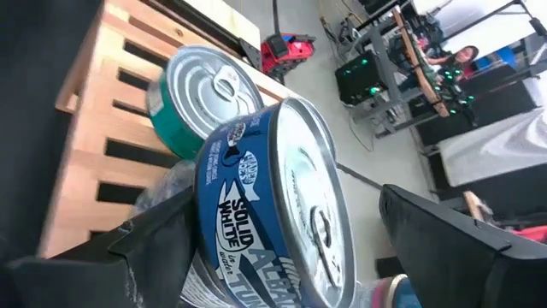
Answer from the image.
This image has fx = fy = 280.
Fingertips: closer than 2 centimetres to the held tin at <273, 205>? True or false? false
